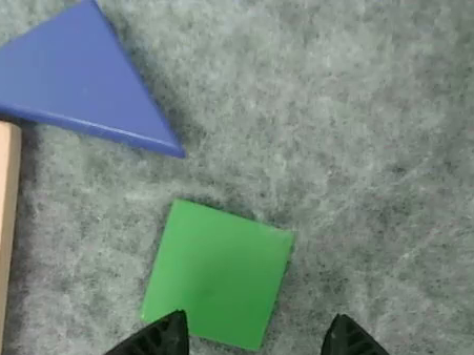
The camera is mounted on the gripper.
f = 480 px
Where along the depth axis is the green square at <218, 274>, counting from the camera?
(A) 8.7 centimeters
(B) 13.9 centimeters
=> B
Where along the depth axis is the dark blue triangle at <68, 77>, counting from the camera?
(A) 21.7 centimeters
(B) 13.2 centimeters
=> B
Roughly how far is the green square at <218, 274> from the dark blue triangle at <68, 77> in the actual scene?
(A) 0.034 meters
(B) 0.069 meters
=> B
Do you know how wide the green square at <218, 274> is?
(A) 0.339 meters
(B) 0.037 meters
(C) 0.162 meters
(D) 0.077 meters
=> B
